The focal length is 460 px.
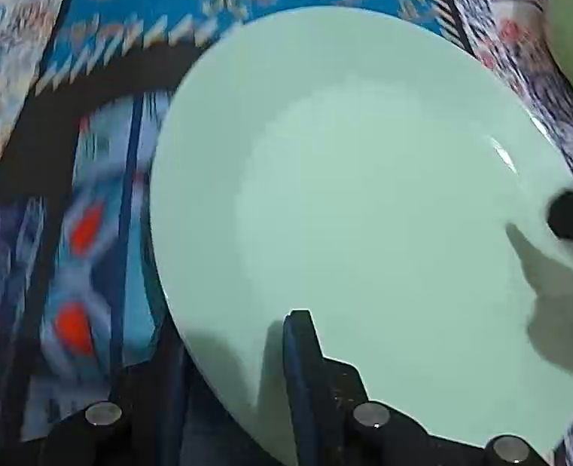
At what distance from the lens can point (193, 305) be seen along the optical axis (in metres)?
0.112

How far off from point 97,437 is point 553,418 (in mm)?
147

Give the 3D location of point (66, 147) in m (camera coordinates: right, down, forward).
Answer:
(-0.083, -0.032, 0.159)

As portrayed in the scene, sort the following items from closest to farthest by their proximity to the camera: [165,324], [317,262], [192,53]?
[165,324] < [317,262] < [192,53]

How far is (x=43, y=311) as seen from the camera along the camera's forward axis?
127mm

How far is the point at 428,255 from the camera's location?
154mm

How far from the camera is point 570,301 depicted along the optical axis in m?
0.159

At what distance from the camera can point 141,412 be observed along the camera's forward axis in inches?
3.16

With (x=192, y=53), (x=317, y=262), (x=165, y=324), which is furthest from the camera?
(x=192, y=53)

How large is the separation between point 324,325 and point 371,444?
6.0 cm

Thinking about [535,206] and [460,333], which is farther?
[535,206]

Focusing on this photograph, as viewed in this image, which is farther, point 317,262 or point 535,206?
point 535,206

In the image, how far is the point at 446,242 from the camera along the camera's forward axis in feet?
0.517

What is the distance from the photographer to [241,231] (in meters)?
0.129

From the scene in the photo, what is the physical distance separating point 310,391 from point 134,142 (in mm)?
101

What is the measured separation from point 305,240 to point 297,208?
0.033 ft

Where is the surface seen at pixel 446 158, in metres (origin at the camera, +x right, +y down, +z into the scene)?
(0.061, -0.028, 0.168)

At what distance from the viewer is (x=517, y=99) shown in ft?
0.592

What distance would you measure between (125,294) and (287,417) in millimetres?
58

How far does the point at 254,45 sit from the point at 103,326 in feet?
0.333

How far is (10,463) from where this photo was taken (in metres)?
0.064

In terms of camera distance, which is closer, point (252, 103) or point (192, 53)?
point (252, 103)

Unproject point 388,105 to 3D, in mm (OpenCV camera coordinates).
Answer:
(38, -47, 164)
